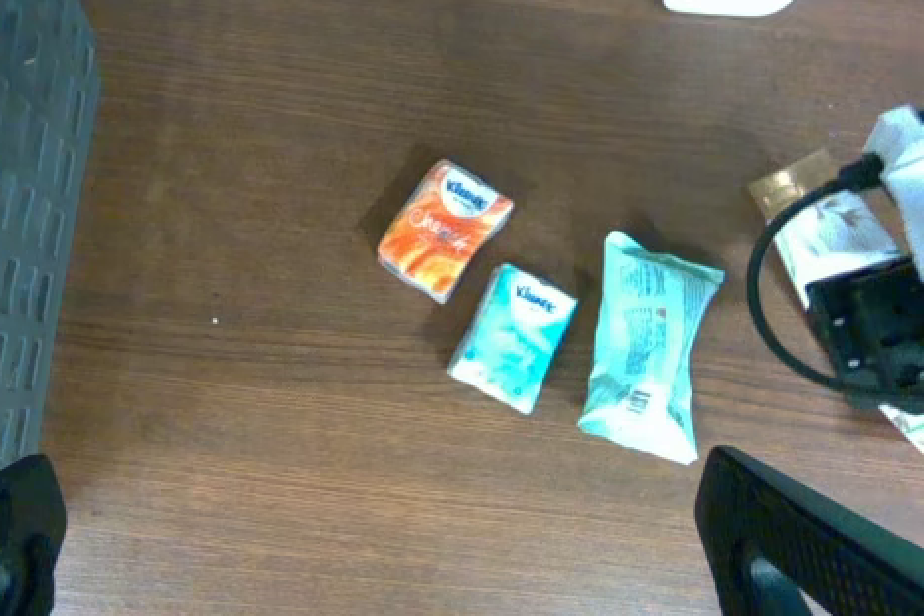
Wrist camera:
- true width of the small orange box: 2.0 in
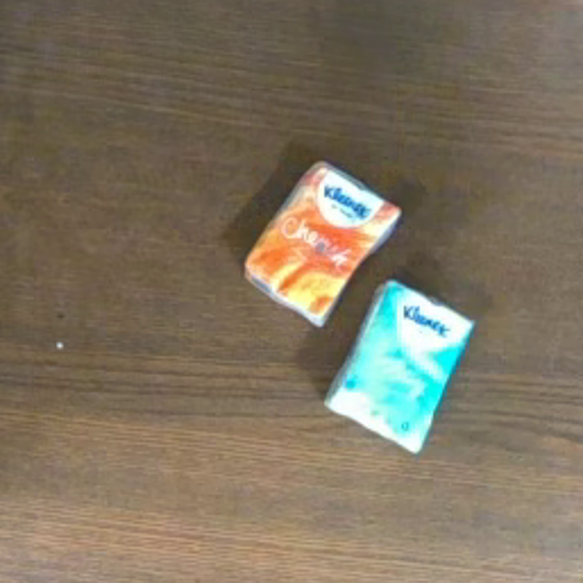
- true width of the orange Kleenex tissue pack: 2.0 in
